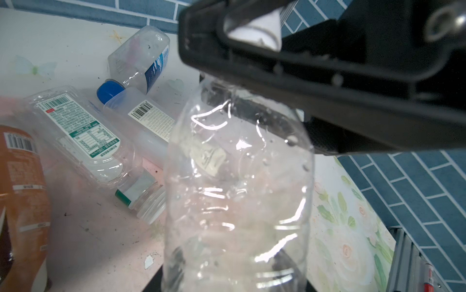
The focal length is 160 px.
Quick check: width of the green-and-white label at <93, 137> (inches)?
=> Around 1.1 inches.
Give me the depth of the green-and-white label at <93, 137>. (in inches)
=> Around 6.5 inches.
